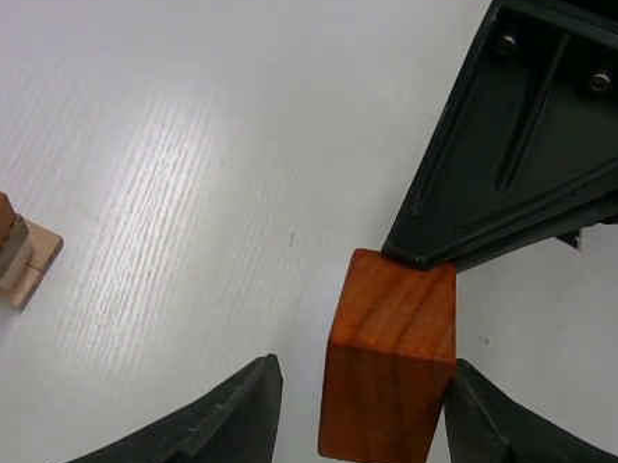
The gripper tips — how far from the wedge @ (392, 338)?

Around 0.9 in to the wedge @ (392, 338).

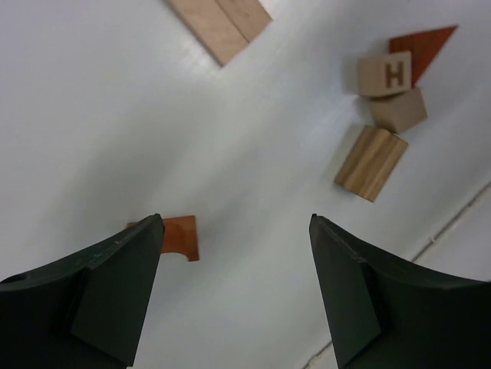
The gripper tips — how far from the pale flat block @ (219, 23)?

Around 5.9 in to the pale flat block @ (219, 23).

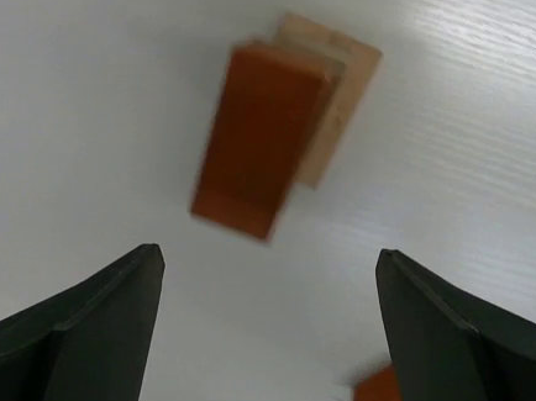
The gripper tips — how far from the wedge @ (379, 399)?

Around 7.0 in to the wedge @ (379, 399).

